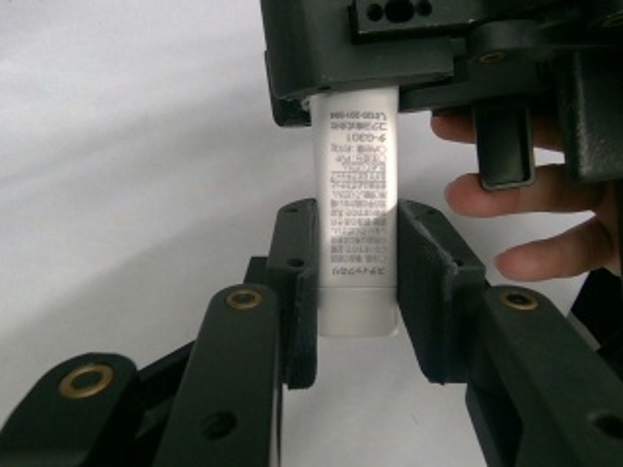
Question: Report the depth value at the surface at (x=489, y=394).
A: 7.2 cm
B: 13.2 cm
Answer: A

Question: closer one? the surface at (x=503, y=76) / the surface at (x=92, y=168)
A: the surface at (x=503, y=76)
B: the surface at (x=92, y=168)
Answer: A

Question: how far between the white tube at (x=359, y=222) and the surface at (x=489, y=394)
A: 7.3 cm
B: 4.5 cm
C: 11.6 cm
D: 18.5 cm
Answer: B

Question: Checking: how far is the white tube at (x=359, y=222) from my camera right now?
A: 33.7 cm
B: 5.4 cm
C: 9.9 cm
D: 18.3 cm
Answer: C

Question: Depth reading at the surface at (x=374, y=432)?
A: 23.3 cm
B: 16.1 cm
C: 33.8 cm
D: 48.9 cm
Answer: B

Question: Check: the surface at (x=0, y=174) nearer than 7.9 cm to camera?
A: No
B: Yes
Answer: A

